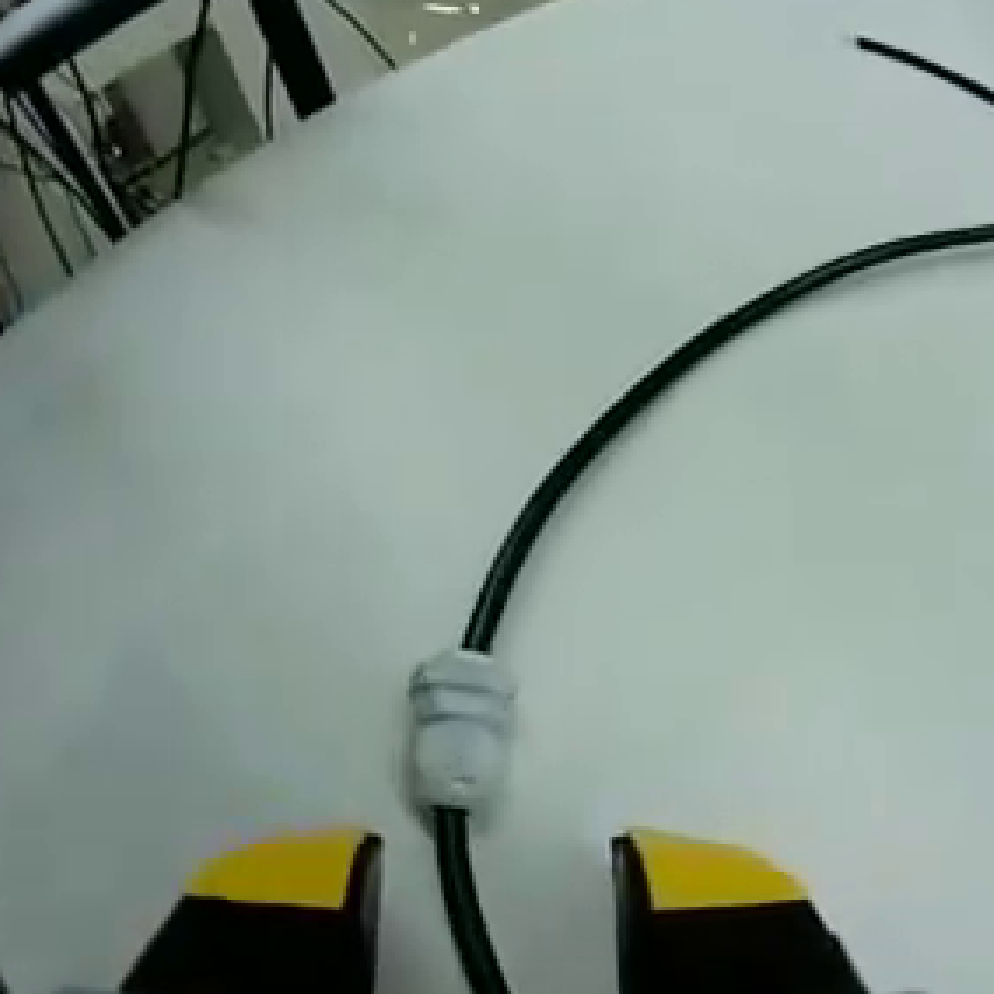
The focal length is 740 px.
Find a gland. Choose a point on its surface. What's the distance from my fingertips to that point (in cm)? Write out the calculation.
Where the fingertips would meet: pixel (531, 847), depth ≈ 12.5 cm
Gland: pixel (456, 729), depth ≈ 14.3 cm
Forward = object depth - fingertip depth = 14.3 - 12.5 = 1.8 cm
Right of the fingertips ≈ -1.5 cm
Down from the fingertips ≈ -1.8 cm
Distance = sqrt(forward^2 + right^2 + down^2) = sqrt(1.8^2 + (-1.5)^2 + (-1.8)^2) = 3.0 cm
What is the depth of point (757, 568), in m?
0.165
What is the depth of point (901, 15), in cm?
37.1
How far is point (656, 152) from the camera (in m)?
0.288
